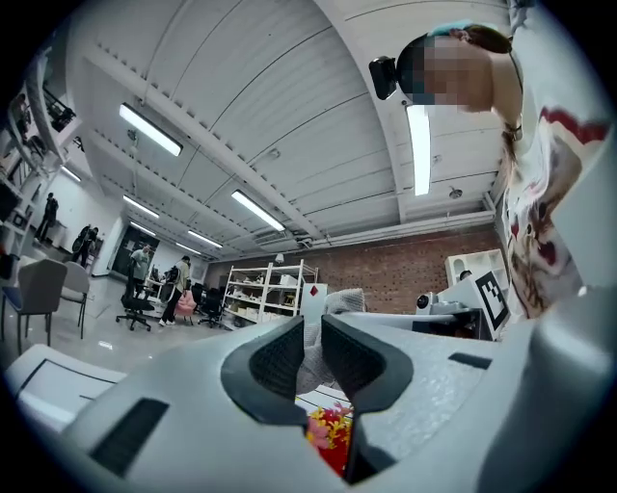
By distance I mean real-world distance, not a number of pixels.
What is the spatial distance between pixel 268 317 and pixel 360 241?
2.62m

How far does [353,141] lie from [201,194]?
327.0 cm

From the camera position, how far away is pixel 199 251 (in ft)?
15.66

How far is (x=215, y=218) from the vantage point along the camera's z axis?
136.81 inches

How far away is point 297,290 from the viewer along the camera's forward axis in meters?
2.81

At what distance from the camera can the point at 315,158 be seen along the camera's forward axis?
1.90 meters

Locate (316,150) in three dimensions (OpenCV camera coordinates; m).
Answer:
(0.087, -1.274, 1.779)

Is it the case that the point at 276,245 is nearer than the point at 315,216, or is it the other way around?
the point at 315,216

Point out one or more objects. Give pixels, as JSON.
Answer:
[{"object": "cloth", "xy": [310, 355]}]

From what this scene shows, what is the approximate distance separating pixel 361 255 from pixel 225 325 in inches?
174.54

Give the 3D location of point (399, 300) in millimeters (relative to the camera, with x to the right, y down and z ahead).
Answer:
(1633, 1040, 2328)

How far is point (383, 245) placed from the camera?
9.566 feet

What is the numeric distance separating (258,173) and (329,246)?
2.19 m

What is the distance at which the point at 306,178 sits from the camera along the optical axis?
226.5cm

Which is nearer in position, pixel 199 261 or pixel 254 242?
pixel 254 242

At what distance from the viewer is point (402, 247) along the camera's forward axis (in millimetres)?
2669

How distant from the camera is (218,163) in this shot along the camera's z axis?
2.04 meters
